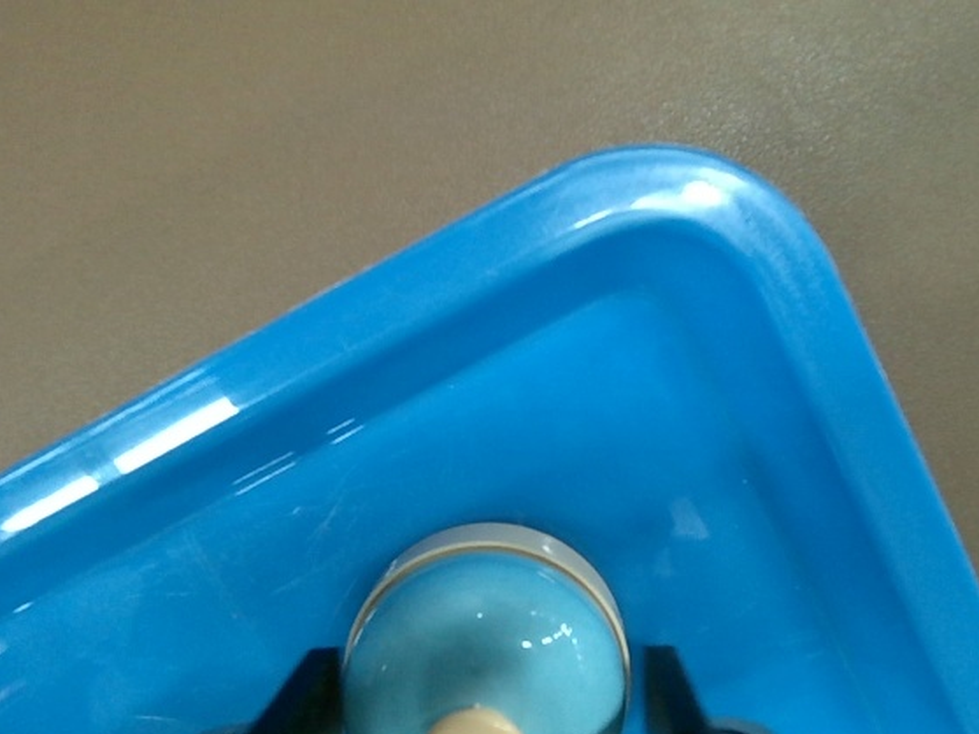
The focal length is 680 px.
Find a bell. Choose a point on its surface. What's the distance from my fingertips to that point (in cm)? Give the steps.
Where the fingertips would meet: at (490, 671), depth ≈ 16.4 cm
Bell: at (486, 683), depth ≈ 12.5 cm
Ahead = object depth − fingertip depth = 12.5 − 16.4 = -3.9 cm
Right of the fingertips ≈ 0.2 cm
Down from the fingertips ≈ -1.2 cm
Distance = √(ahead² + right² + down²) = √((-3.9)² + 0.2² + (-1.2)²) = 4.1 cm
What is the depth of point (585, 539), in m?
0.159
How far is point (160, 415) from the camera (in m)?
0.122
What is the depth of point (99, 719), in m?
0.166
